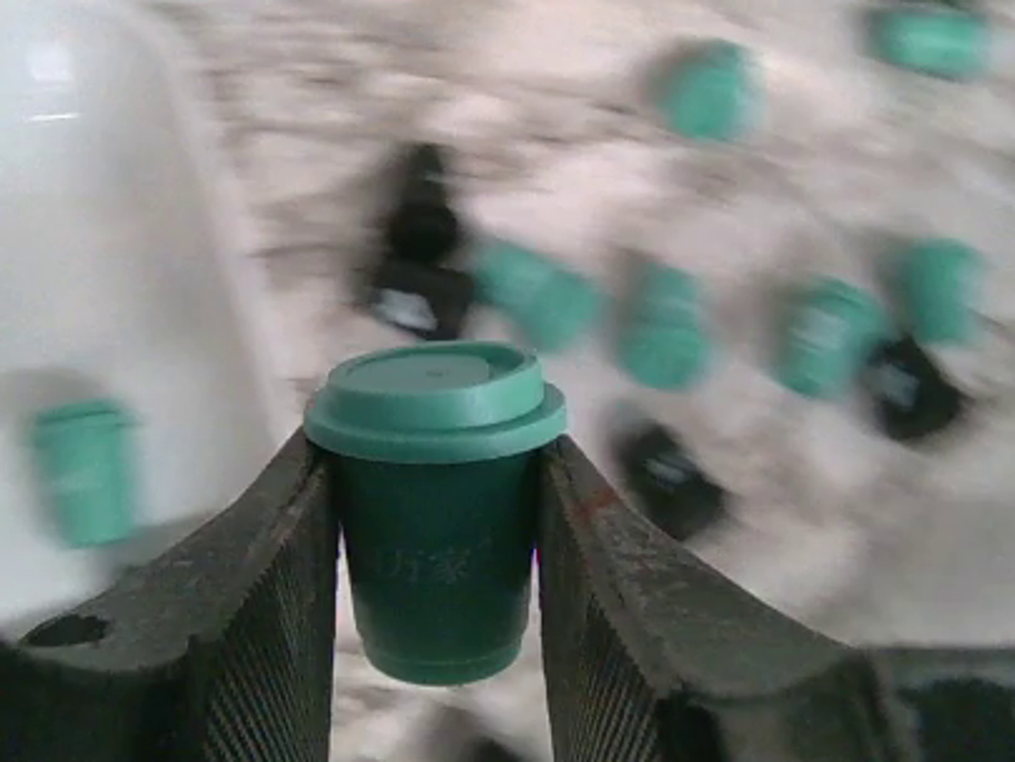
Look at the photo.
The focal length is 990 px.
how wide would u say the teal capsule at column 943, row 41 is
(in m)
0.03 m
How far off is the teal capsule at column 943, row 41 from whoever took this picture in m?
0.48 m
